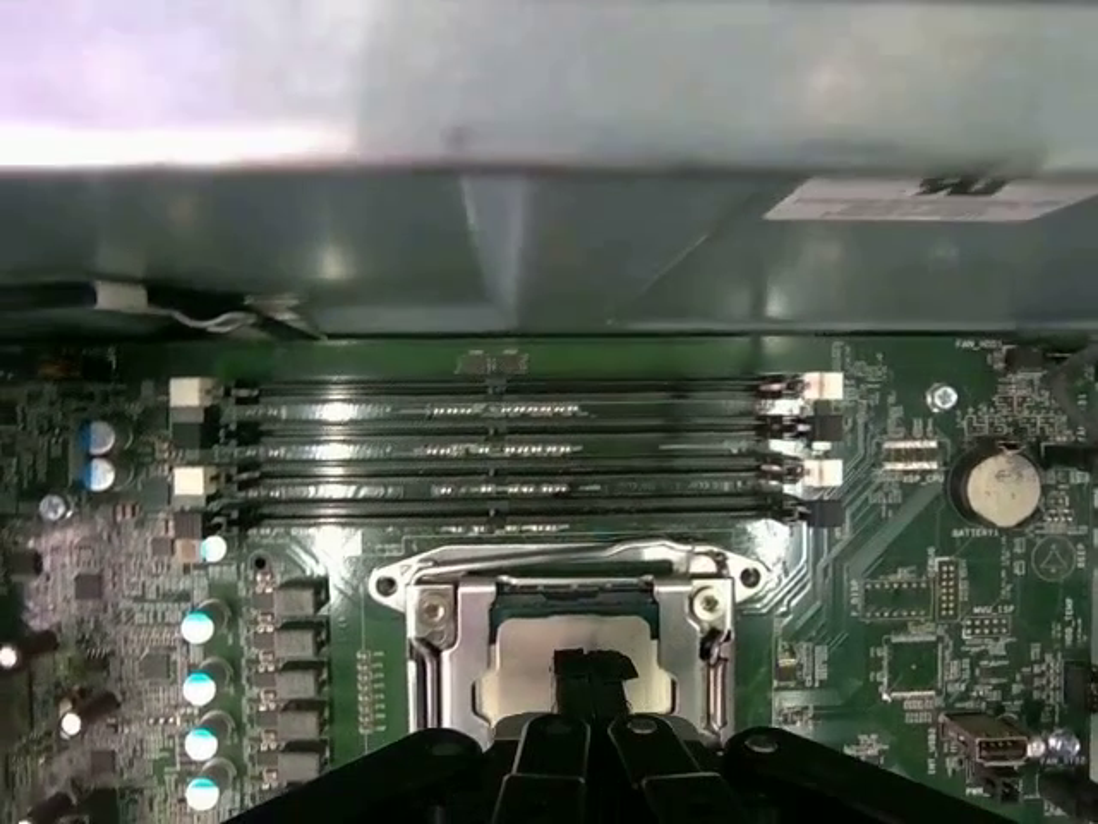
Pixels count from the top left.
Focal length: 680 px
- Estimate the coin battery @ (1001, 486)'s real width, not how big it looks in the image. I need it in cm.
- 2.3cm
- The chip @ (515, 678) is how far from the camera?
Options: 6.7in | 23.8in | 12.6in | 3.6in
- 6.7in
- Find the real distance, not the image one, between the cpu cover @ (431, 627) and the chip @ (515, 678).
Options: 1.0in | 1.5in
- 1.0in
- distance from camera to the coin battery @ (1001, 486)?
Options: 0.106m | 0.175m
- 0.175m
